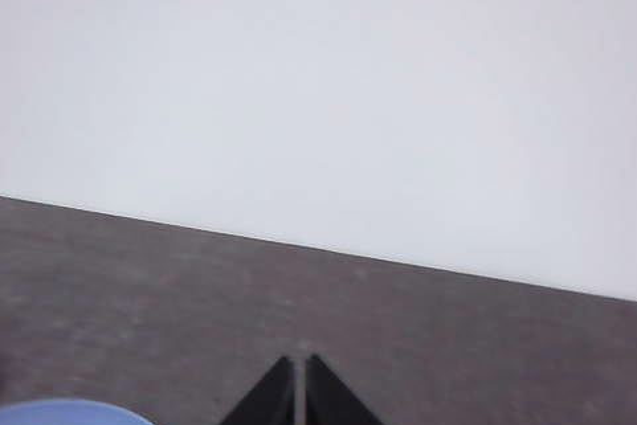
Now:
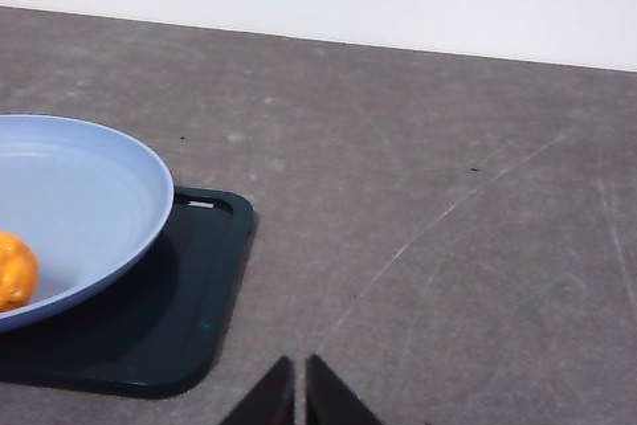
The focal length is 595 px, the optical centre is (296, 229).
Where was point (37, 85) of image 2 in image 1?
[96, 322]
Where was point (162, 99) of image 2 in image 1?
[205, 344]
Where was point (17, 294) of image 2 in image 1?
out of view
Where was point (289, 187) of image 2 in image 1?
out of view
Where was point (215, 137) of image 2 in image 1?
hidden
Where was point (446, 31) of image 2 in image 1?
[487, 256]
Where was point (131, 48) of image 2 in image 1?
[186, 269]
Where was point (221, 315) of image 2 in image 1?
out of view
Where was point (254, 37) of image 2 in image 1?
[302, 252]
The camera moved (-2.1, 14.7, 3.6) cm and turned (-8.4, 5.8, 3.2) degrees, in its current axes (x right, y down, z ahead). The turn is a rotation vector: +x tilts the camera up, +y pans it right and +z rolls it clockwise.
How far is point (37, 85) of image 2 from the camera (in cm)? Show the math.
Same point in image 1: (96, 322)
Lens distortion: small
Corrected for the turn = (96, 322) rotated by (8.4, -5.8, -3.2) degrees = (33, 249)
Disparity in y = 249 - 85 = 164 px
Pixels from centre = 249 - 229 = 20 px
Depth = (focal length * move down - pixels from centre * move ahead) / disparity = (595 * 14.7 - 20 * 3.6) / 164 = (8746.5 - 72) / 164 = 8674.5 / 164 = 52.9 cm
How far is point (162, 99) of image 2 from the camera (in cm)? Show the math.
Same point in image 1: (205, 344)
Lens distortion: small
Corrected for the turn = (205, 344) rotated by (8.4, -5.8, -3.2) degrees = (149, 263)
Disparity in y = 263 - 99 = 164 px
Pixels from centre = 263 - 229 = 34 px
Depth = (focal length * move down - pixels from centre * move ahead) / disparity = (595 * 14.7 - 34 * 3.6) / 164 = (8746.5 - 122.4) / 164 = 8624.1 / 164 = 52.6 cm
